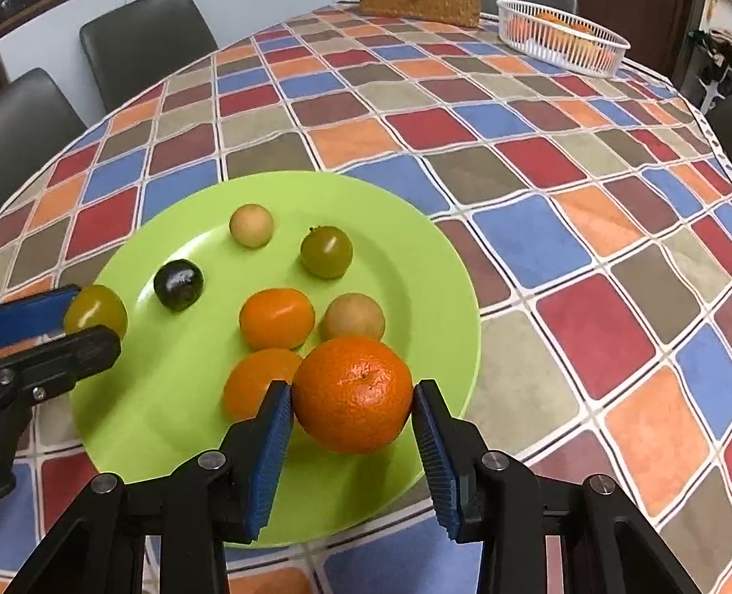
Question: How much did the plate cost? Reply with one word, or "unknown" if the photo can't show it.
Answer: Unknown

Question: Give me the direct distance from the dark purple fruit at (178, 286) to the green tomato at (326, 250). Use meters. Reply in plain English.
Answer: 0.082 meters

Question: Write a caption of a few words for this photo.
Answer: Gripper holding an orange above a plate

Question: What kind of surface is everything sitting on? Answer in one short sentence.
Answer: It is a table with a colorful checked covering.

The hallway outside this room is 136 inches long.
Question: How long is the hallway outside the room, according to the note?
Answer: 136 inches

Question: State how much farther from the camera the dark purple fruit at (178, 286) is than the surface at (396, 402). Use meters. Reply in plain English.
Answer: 0.070 meters farther.

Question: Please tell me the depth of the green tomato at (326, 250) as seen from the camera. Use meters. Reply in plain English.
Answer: 0.191 meters from the camera.

